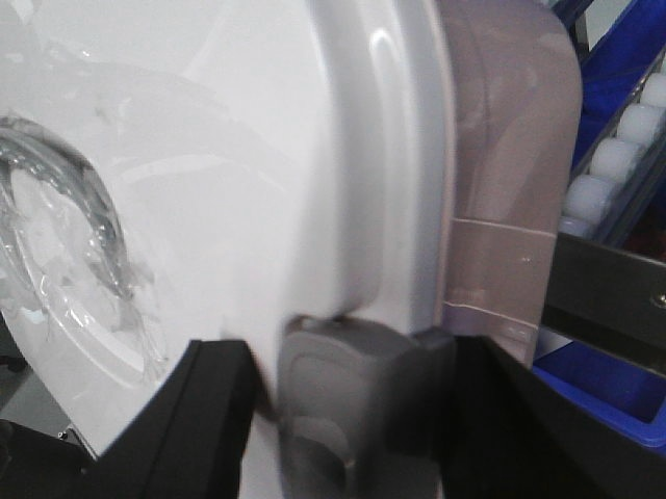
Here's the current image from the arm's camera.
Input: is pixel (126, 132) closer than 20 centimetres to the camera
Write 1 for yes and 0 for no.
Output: 1
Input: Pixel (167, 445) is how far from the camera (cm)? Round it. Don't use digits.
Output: eight centimetres
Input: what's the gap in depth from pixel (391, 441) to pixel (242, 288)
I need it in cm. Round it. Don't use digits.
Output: two centimetres
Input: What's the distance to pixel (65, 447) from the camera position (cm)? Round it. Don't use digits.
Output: forty-five centimetres
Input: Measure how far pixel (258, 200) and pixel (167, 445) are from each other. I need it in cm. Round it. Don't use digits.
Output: four centimetres
